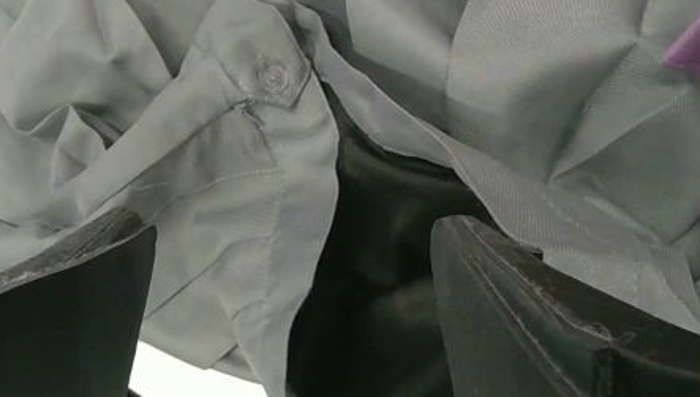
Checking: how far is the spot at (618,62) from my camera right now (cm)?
It's roughly 26.6 cm from the lens.

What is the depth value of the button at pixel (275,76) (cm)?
The camera is 34.3 cm from the button at pixel (275,76).

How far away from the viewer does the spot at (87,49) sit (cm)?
That's 37.0 cm.

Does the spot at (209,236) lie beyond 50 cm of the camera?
no

